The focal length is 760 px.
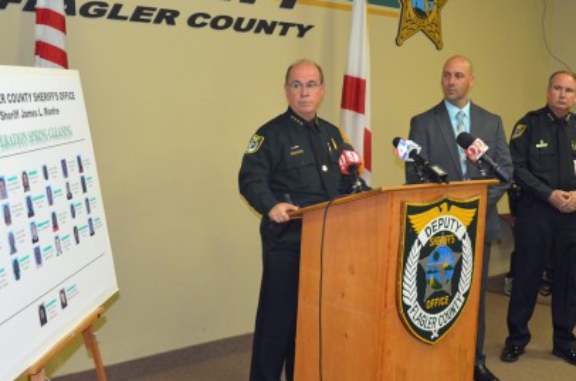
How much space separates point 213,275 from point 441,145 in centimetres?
152

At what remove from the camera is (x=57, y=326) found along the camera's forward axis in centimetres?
253

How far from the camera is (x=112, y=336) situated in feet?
13.2

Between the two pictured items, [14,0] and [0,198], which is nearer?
[0,198]

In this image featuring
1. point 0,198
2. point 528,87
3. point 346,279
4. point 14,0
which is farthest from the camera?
point 528,87

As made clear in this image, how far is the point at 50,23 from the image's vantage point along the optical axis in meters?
3.36

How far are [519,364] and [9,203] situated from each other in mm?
3333

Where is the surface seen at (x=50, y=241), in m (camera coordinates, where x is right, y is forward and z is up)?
(-0.78, 2.50, -0.17)

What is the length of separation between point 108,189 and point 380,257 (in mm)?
1731

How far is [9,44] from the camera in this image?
348 cm

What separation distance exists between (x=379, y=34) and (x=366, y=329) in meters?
2.92

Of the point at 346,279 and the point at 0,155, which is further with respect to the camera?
the point at 346,279

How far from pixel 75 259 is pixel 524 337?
2.97 m

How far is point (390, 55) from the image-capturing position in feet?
17.5

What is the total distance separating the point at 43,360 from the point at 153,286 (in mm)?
1790

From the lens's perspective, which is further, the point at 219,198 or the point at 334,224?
the point at 219,198

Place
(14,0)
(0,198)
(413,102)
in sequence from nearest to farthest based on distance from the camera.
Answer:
1. (0,198)
2. (14,0)
3. (413,102)

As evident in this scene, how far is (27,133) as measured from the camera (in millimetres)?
2417

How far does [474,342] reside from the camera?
3.17 meters

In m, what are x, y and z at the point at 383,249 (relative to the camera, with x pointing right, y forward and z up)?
(0.34, 2.70, -0.21)

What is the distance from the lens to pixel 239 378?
420 cm

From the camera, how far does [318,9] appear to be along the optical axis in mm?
4748

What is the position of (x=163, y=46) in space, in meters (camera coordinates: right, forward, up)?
(-0.66, 4.02, 0.77)
